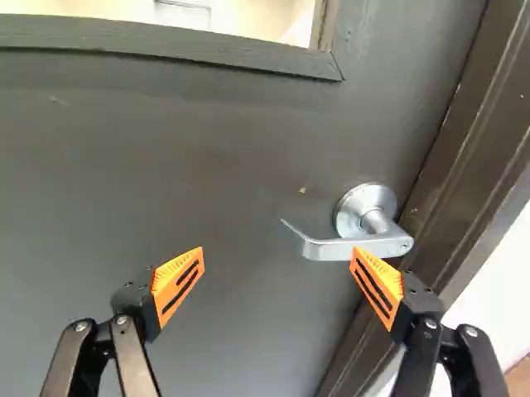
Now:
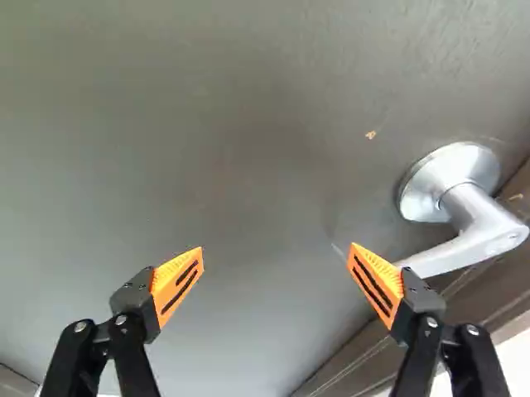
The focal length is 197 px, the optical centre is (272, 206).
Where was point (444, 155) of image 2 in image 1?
[358, 191]
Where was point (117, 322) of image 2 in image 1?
on the gripper
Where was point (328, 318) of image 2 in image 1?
[314, 328]
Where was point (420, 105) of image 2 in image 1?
[332, 164]
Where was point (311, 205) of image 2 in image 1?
[277, 239]
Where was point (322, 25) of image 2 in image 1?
[258, 131]
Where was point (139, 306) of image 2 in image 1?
on the gripper
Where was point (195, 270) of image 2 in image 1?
moved
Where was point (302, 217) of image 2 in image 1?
[272, 249]
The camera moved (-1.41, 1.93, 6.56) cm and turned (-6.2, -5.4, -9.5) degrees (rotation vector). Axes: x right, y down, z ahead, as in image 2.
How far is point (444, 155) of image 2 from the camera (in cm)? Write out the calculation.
Match in image 1: (358, 191)
Lens distortion: small
Without the rotation = (358, 191) rotated by (6.2, 5.4, 9.5) degrees = (385, 185)
Disparity in x = 385 − 444 = -59 px
Pixels from centre = 385 − 272 = 113 px
Depth = (focal length × move right − pixels from centre × move ahead) ÷ disparity = (197 × (-1.41) − 113 × 6.56) ÷ (-59) = (-277.77 − 741.28) ÷ (-59) = -1019.05 ÷ (-59) = 17.3 cm
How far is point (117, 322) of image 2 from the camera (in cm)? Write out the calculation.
Match in image 1: it moves with the camera, so can't triangulate
Estimated depth ≈ 9.8 cm
